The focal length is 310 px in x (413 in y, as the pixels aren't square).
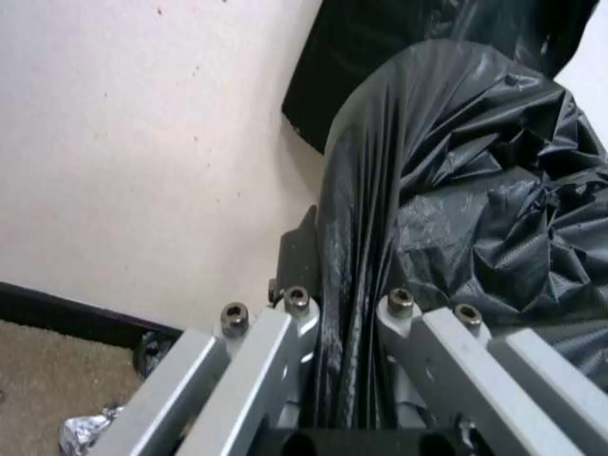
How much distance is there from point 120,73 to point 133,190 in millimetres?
121

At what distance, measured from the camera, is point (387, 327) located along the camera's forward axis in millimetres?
93

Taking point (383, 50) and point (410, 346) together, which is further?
point (383, 50)

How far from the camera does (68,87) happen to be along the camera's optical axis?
14.51 inches

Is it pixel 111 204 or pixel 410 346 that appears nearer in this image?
pixel 410 346

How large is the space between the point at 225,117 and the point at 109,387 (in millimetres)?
378

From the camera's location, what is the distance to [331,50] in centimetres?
36.3

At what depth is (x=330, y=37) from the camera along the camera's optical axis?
360 millimetres

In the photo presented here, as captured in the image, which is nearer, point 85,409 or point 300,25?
point 300,25

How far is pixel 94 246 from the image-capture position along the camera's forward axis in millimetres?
464

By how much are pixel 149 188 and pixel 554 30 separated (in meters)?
0.539

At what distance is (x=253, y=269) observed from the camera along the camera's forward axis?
1.717 ft

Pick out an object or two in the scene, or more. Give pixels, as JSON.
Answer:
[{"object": "trash bag", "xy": [456, 190]}]

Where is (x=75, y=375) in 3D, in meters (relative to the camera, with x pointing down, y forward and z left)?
(0.172, 0.483, 0.358)

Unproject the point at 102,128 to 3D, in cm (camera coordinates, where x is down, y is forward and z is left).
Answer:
(-9.8, 39.5, 25.6)

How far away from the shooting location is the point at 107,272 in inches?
19.15

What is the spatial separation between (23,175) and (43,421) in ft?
0.842

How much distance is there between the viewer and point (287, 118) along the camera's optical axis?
40.9 cm
